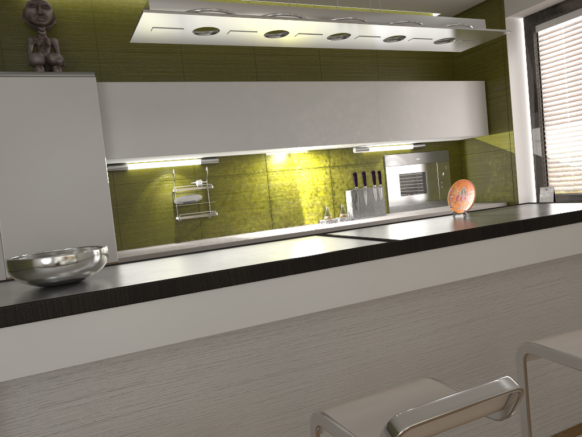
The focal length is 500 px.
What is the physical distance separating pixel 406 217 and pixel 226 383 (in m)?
2.12

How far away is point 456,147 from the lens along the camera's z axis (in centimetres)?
434

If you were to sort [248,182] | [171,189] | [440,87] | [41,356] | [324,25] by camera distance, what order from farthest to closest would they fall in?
1. [440,87]
2. [248,182]
3. [171,189]
4. [324,25]
5. [41,356]

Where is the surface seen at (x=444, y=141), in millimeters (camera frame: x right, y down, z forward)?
(1304, -651, 4290)

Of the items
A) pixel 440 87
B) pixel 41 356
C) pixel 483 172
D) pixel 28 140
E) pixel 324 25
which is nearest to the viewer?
pixel 41 356

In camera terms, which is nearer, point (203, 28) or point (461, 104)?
point (203, 28)

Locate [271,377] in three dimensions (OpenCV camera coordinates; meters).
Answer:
(-0.07, 0.59, 1.88)

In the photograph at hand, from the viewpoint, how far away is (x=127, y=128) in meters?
2.87

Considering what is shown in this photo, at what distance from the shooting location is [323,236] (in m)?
2.35

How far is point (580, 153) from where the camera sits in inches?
142

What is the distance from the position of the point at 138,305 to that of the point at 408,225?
1.45m

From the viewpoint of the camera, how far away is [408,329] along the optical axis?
2.15m

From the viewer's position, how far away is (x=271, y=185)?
362 cm

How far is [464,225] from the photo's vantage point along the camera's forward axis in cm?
222

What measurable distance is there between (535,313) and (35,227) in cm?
253

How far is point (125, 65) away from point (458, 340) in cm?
252

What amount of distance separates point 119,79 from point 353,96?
155 cm

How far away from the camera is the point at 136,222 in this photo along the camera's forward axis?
10.6 ft

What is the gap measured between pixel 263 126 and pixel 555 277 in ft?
6.17

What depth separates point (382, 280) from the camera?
1.84 m

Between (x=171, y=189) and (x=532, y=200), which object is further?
(x=532, y=200)

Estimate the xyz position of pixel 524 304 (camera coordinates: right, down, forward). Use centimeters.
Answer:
(113, 42, 244)
